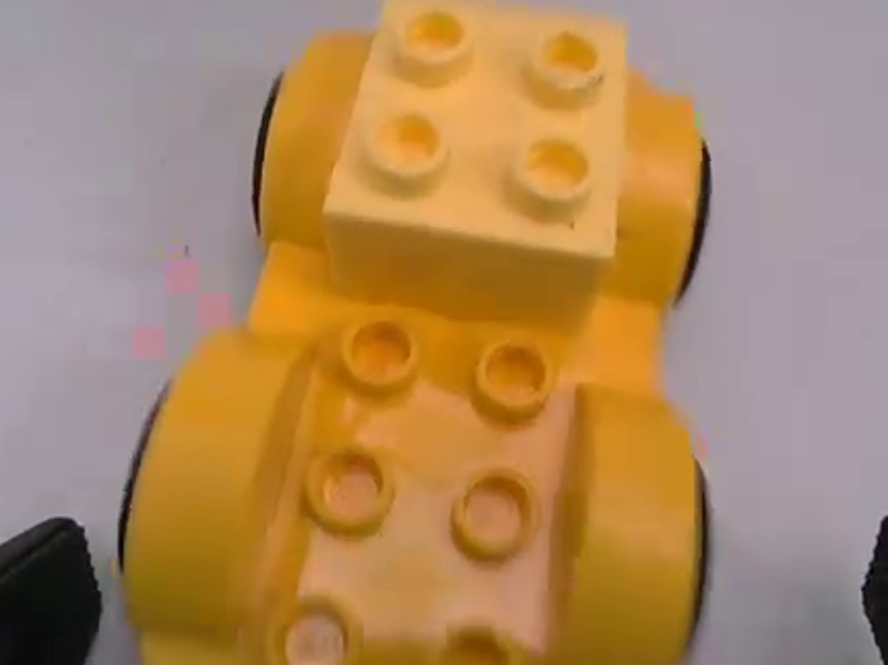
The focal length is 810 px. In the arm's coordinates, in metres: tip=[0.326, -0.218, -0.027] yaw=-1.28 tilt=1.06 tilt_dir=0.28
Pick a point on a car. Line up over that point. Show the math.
Car: pixel (438, 550)
Where the gripper would land: (484, 560)
Offset right in the picture ≈ -0.006 m
Offset up in the picture ≈ -0.001 m
Picture right, in the arm's axes = (cos(yaw), sin(yaw)) = (cos(-1.28), sin(-1.28)) = (0.287, -0.958)
Picture up, in the arm's axes = (-sin(yaw), cos(yaw)) = (0.958, 0.287)
Move = offset right × picture right + offset up × picture up = -0.006 × (0.287, -0.958) + (-0.001) × (0.958, 0.287) = (-0.003, 0.005) m
Goal = tip + move = (0.326, -0.218) + (-0.003, 0.005) = (0.323, -0.213) m
Distance to move = √((-0.003)² + 0.005²) = 0.006 m
Already lined up (within 0.02 m)? 0.006 < 0.02, so yes
